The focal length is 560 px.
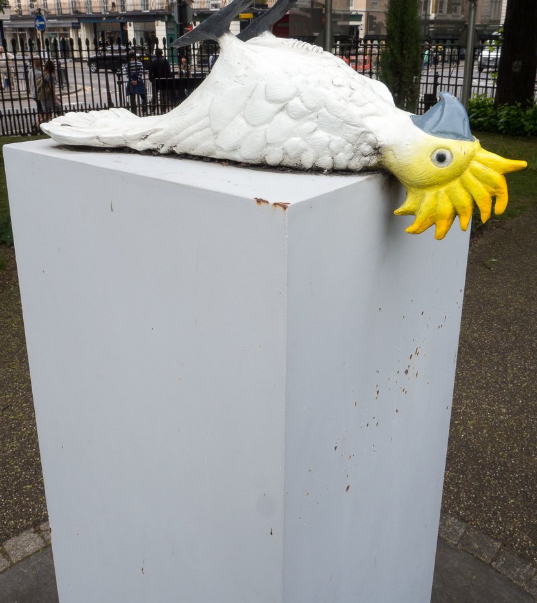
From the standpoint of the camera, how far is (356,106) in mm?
1203

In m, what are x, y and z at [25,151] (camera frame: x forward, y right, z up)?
(1.41, -0.61, 0.38)

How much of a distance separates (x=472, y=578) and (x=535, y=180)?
710 cm

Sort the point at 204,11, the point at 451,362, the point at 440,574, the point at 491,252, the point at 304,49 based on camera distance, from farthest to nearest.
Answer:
1. the point at 204,11
2. the point at 491,252
3. the point at 440,574
4. the point at 451,362
5. the point at 304,49

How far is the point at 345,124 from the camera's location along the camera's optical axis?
118 cm

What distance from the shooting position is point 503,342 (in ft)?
14.2

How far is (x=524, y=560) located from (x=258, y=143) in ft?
7.41

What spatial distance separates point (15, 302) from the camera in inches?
188

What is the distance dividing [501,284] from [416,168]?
4524 millimetres

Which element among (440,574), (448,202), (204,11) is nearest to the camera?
(448,202)

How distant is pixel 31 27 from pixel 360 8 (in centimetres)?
3510

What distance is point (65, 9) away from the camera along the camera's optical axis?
43.7 meters

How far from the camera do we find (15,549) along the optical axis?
98.8 inches

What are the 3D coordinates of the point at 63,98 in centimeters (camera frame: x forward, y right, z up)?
(1698, -623, 614)

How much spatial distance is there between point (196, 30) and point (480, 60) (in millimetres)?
13101

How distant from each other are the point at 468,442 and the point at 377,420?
2121 millimetres

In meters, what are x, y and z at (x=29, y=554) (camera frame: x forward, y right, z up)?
(2.49, -1.06, -1.12)

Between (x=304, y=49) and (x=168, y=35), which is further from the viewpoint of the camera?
(x=168, y=35)

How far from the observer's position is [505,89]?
431 inches

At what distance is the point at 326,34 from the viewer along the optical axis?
6439mm

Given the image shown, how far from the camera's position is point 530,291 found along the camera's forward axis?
16.9ft

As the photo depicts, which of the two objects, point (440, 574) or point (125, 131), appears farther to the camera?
point (440, 574)

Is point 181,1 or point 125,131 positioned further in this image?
point 181,1
